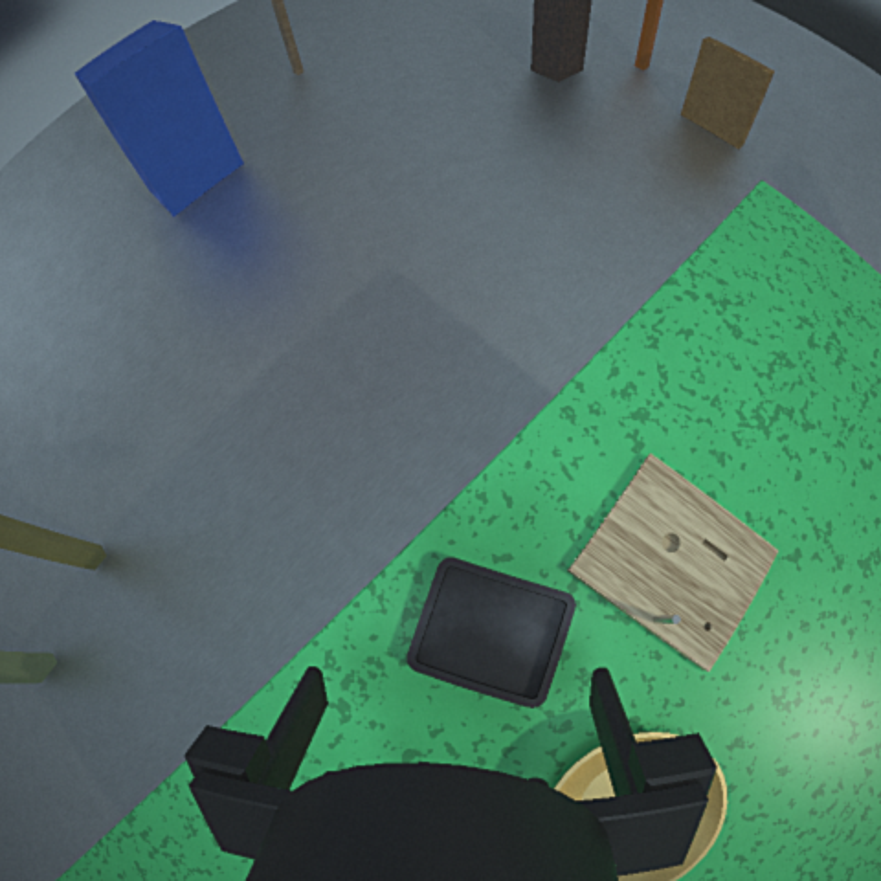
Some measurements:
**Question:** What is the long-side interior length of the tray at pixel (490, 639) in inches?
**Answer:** roughly 3.2 in

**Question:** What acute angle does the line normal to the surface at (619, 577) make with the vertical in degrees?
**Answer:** roughly 0 deg

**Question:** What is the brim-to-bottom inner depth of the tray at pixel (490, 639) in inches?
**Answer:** roughly 0.3 in

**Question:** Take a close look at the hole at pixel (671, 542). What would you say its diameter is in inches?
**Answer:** roughly 0.6 in

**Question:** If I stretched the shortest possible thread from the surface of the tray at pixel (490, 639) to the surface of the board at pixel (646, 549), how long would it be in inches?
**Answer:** roughly 0.5 in

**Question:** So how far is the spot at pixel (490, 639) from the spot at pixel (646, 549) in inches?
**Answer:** roughly 4.8 in

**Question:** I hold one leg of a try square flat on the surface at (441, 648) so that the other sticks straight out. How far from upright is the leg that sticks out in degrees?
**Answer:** roughly 0 deg

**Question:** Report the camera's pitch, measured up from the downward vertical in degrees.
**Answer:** roughly 21 deg

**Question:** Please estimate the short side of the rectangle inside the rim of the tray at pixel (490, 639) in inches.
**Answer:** roughly 2.7 in

